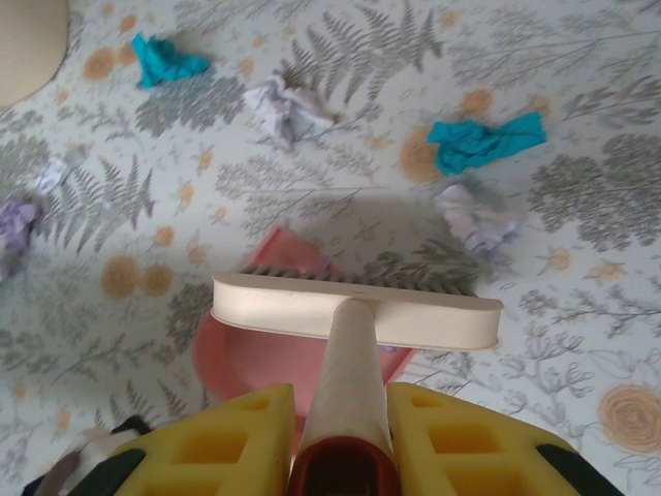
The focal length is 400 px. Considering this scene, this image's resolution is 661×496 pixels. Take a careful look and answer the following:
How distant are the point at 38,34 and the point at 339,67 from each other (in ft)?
1.054

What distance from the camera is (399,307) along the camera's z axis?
198mm

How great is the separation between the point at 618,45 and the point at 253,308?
32.0 cm

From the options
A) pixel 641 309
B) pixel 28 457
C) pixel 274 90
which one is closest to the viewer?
pixel 641 309

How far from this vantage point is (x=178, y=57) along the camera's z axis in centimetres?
36.6

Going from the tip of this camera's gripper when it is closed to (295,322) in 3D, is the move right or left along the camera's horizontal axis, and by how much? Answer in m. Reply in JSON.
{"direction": "left", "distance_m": 0.020}

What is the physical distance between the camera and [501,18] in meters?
0.322

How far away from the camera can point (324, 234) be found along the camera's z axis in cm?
32.3

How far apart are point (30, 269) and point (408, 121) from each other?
1.272 feet

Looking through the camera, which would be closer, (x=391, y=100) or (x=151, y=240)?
(x=391, y=100)

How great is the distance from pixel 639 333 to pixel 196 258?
331mm

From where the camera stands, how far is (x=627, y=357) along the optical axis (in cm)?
25.3

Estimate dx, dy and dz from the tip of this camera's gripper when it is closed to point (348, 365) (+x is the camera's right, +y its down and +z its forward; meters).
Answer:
(0.003, -0.003, 0.017)

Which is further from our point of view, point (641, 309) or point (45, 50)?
point (45, 50)

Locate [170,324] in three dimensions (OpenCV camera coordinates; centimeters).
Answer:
(-13.8, 6.6, 34.2)

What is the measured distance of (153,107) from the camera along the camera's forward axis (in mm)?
396

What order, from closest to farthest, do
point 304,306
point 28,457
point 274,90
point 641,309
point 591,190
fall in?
point 304,306, point 641,309, point 591,190, point 274,90, point 28,457

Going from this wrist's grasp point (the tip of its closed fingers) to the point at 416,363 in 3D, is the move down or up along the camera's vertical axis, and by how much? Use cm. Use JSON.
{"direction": "down", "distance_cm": 4.6}

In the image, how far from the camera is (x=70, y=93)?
43.1 centimetres

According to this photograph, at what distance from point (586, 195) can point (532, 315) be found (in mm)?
92

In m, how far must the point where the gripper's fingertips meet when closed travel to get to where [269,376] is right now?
0.232

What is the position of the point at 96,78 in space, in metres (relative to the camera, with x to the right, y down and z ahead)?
(-0.253, -0.181, 0.426)

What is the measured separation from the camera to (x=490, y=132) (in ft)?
0.944

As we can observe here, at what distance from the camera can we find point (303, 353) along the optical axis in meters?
0.307

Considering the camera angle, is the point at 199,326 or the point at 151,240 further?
the point at 151,240

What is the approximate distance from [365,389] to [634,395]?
24.3cm

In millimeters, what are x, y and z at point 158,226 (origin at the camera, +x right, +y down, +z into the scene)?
(-159, -19, 366)
